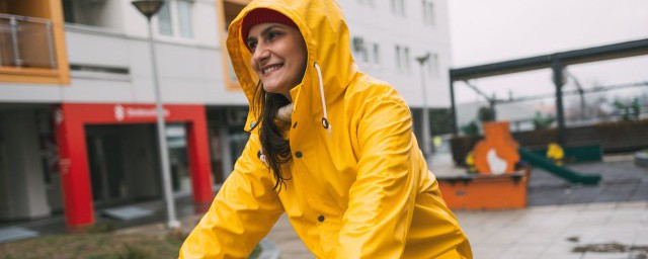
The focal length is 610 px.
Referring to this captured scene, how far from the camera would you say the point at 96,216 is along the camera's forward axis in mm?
17516

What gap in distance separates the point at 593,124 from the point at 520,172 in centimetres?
1472

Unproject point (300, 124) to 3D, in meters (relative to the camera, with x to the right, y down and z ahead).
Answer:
(-0.08, -0.01, 2.01)

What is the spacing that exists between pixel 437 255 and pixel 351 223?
541mm

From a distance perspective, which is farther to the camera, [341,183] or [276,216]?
[276,216]

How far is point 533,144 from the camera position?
2489 centimetres

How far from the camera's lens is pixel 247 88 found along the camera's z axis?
243cm

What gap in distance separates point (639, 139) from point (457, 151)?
694 centimetres

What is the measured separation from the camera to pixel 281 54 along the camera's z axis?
2.09 meters

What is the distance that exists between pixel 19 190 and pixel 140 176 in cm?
524

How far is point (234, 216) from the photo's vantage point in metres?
2.27

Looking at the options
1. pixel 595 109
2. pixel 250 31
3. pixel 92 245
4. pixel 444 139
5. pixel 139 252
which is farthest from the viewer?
pixel 444 139

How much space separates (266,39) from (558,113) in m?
21.0

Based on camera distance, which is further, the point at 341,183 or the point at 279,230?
the point at 279,230

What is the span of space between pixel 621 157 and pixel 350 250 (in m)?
23.6

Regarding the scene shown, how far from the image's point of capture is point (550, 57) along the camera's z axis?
20078mm

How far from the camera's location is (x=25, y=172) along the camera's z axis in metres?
17.9

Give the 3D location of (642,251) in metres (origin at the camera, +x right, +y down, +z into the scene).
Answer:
(3.45, 1.32, 6.64)

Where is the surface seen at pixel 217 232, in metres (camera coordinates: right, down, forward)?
(-0.39, 0.38, 2.25)

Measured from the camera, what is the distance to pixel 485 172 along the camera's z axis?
13.5 metres

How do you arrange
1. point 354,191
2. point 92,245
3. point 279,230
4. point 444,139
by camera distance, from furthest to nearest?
point 444,139
point 279,230
point 92,245
point 354,191

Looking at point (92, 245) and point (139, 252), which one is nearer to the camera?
point (139, 252)

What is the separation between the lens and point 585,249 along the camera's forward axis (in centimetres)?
710
